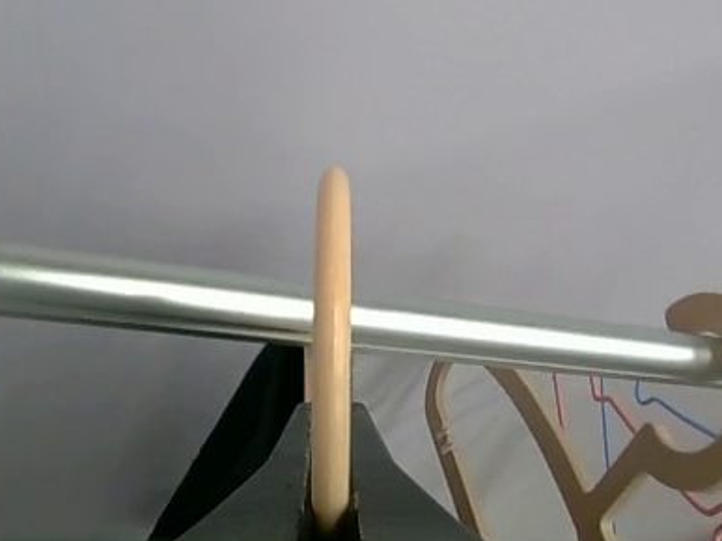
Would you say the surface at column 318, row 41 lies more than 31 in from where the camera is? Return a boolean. False
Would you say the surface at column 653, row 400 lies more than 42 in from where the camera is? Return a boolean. False
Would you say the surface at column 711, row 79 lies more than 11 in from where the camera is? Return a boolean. True
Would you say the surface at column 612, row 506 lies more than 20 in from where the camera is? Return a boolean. False
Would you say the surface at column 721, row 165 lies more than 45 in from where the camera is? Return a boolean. False
